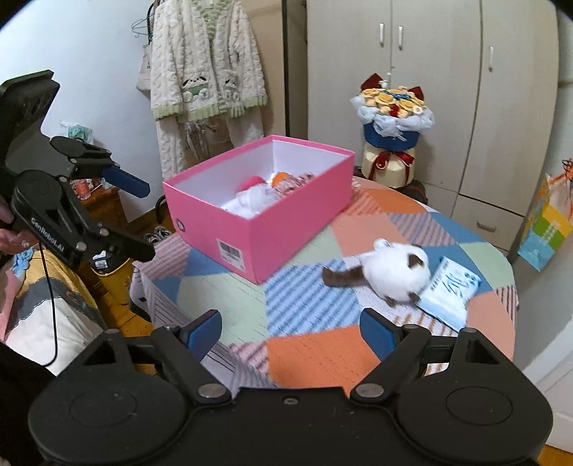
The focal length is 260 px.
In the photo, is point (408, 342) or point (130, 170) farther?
point (130, 170)

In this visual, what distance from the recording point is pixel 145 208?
5.273 feet

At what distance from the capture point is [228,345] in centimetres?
29.0

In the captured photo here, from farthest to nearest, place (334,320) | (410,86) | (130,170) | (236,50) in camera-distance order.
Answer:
(130,170)
(236,50)
(410,86)
(334,320)

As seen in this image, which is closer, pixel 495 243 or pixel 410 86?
pixel 410 86

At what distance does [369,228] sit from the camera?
18.32 inches

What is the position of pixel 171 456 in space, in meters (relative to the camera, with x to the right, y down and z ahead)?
(-0.022, 0.038, 0.036)

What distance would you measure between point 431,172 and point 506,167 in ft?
1.112

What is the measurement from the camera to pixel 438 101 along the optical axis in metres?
0.769

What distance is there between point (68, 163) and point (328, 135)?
1083 millimetres

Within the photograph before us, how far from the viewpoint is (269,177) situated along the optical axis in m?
0.603

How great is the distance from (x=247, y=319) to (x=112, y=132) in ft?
4.972

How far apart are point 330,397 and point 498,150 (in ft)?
3.725

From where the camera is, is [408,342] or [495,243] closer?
[408,342]

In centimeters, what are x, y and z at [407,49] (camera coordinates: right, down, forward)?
(43.6, -75.3, 70.1)

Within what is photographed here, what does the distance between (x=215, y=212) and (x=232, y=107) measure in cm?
99.3

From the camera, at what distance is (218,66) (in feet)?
3.050

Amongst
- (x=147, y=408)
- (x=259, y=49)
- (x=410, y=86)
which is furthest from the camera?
(x=259, y=49)

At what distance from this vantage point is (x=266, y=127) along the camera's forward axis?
132.8 cm

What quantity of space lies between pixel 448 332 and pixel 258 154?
485 millimetres

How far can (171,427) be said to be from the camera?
4.2 centimetres

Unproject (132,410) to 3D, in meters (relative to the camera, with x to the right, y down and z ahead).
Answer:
(-0.035, 0.035, 0.044)

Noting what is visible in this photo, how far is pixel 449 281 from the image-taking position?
333 mm
